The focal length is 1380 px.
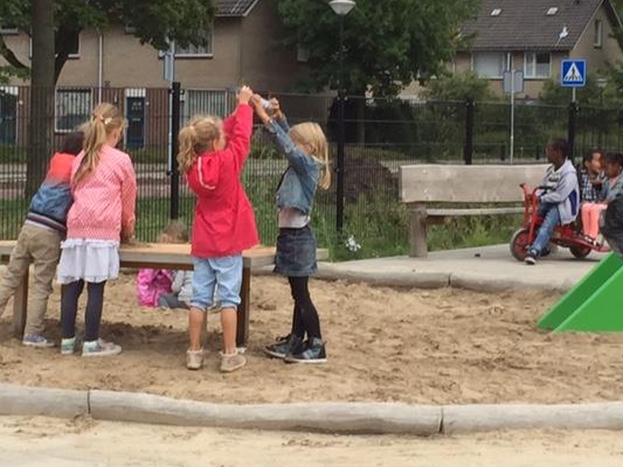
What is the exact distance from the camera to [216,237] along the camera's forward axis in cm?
807

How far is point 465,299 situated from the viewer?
11.7m

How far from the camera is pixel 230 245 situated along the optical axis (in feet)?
26.5

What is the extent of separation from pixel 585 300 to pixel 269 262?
9.29 ft

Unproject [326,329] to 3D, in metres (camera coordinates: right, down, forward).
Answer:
(0.11, 0.69, 9.88)

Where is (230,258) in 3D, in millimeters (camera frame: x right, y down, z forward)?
(-477, 149, 8140)

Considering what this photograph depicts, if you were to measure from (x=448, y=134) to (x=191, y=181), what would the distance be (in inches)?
412

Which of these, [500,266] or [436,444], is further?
[500,266]

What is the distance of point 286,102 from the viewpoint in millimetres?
19026

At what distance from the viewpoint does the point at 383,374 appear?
8.07m

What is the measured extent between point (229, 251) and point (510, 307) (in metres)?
3.76

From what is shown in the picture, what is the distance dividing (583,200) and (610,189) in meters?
0.48

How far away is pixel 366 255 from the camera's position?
15705 millimetres

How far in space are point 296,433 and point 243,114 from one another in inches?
82.2

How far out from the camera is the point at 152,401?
7192 millimetres

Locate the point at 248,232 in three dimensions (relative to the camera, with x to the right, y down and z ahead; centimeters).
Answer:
(-38, 0, 819)

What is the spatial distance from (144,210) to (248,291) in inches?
246

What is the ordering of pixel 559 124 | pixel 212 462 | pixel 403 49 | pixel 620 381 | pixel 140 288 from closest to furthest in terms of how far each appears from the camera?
pixel 212 462, pixel 620 381, pixel 140 288, pixel 559 124, pixel 403 49

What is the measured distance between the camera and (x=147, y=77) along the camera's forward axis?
53846mm

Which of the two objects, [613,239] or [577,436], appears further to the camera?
[613,239]

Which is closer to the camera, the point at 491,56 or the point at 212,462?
the point at 212,462

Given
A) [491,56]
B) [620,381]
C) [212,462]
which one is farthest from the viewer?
[491,56]

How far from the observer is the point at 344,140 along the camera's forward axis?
16170 mm
